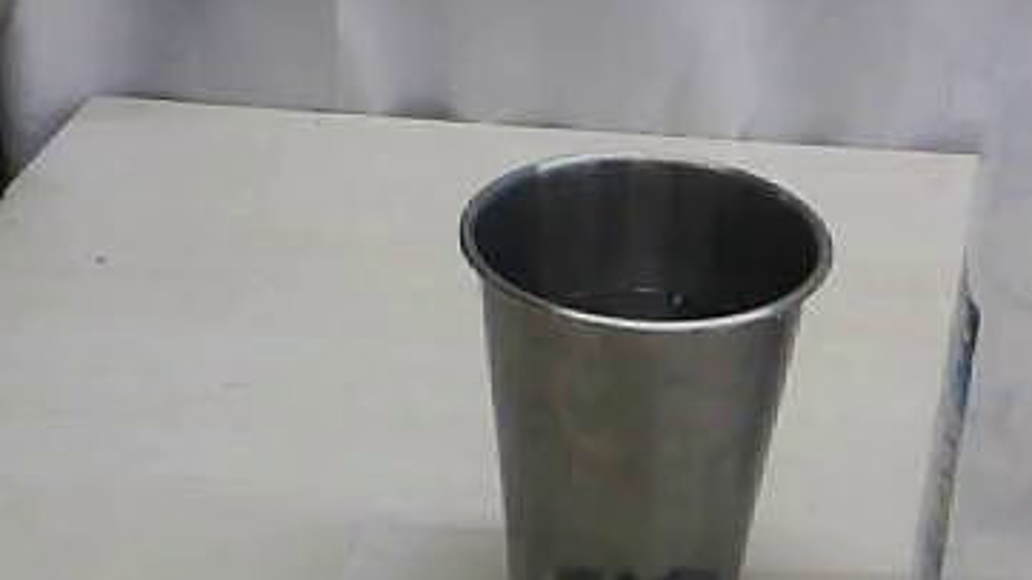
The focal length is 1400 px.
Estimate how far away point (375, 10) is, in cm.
64.6
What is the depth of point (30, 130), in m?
0.662
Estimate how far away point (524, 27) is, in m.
0.652
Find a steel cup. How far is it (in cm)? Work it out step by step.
Pixel: (638, 387)
Endpoints: (491, 398), (791, 356)
Apparent size = √((791 − 491)² + (398 − 356)²) = 303 px
Physical size ≈ 7.3 cm
Distance = focal length × physical size ÷ apparent size = 1400 × 7.3 ÷ 303 = 33.7 cm
